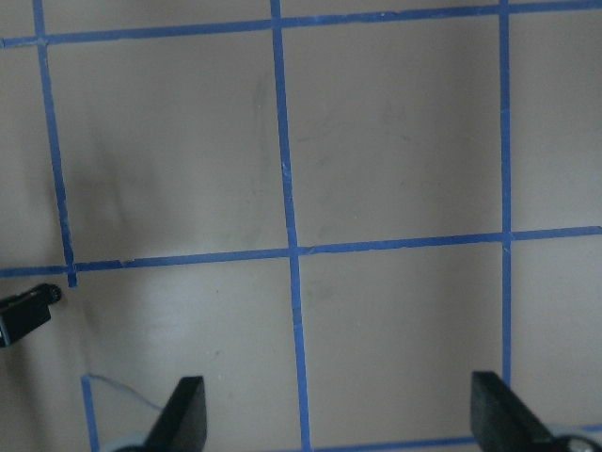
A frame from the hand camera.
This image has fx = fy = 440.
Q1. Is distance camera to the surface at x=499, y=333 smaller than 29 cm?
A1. No.

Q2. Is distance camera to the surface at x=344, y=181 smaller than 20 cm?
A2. No.

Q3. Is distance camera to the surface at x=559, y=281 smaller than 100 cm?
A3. Yes.

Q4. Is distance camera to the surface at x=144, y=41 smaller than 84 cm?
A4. Yes.

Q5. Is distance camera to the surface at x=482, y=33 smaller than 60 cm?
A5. Yes.

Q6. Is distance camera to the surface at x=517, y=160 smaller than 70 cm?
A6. Yes.

